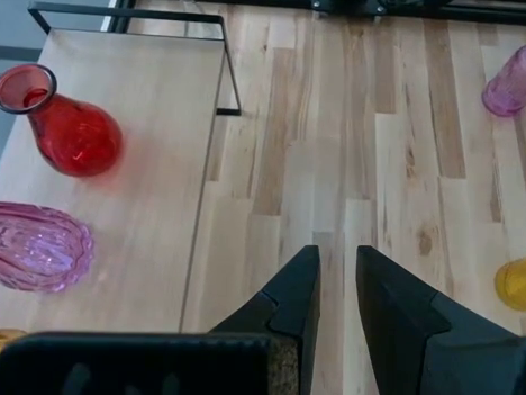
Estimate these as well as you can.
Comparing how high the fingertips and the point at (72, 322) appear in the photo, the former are higher.
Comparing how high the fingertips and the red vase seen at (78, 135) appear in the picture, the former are lower.
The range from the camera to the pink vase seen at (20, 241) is 10.3 in.
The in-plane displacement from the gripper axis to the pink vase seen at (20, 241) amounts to 8.7 in to the left and 2.5 in down.
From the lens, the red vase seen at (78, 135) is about 12.2 in away.
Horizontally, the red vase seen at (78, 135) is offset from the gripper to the left.
